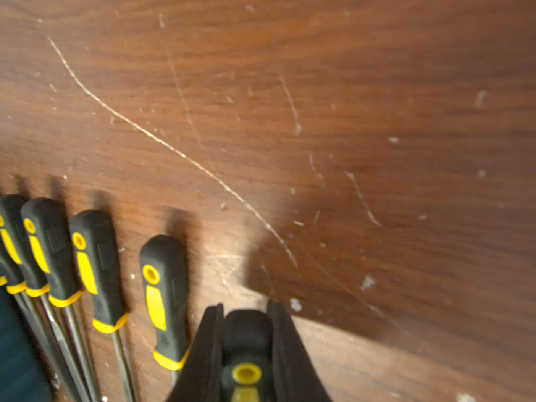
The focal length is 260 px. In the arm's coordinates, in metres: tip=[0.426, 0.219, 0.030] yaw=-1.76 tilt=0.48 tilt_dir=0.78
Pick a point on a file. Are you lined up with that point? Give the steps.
File: pixel (246, 343)
Going straight down, the gripper lands at: (256, 302)
Error right in the image ≈ 0.007 m, after correcting for the viewing angle (in raw pixels, the point is left of the landing spot)
Error up in the image ≈ 0.011 m, after correcting for the viewing angle (in raw pixels, the point is below the landing spot)
Image right, in the arm's axes = (cos(yaw), sin(yaw)) = (cos(-1.76), sin(-1.76)) = (-0.188, -0.982)
Image up, in the arm's axes = (-sin(yaw), cos(yaw)) = (0.982, -0.188)
Move = error right · image right + error up · image up = 0.007 · (-0.188, -0.982) + 0.011 · (0.982, -0.188) = (0.009, -0.009) m
Target = tip + move = (0.426, 0.219) + (0.009, -0.009) = (0.435, 0.210) m
Length of the move = √(0.009² + (-0.009)²) = 0.013 m
Lined up (within 0.02 m)? 0.013 < 0.02, so yes
